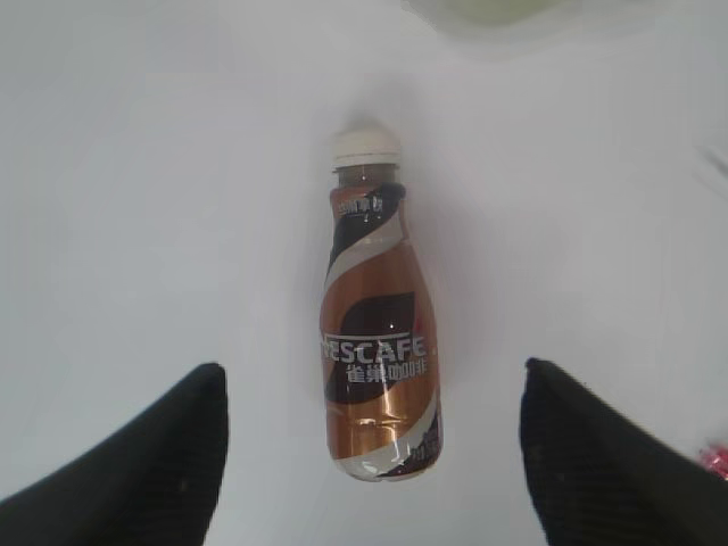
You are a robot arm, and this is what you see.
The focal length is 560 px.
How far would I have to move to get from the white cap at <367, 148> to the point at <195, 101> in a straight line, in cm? Around 9.6cm, point to point.
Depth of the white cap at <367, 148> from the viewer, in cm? Roughly 26.2cm.
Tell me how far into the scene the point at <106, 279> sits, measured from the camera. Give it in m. That's 0.307m.
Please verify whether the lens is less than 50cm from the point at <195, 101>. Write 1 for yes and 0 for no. 1
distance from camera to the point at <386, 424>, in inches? It's about 10.0in away.
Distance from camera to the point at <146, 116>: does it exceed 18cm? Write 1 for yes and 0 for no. 1
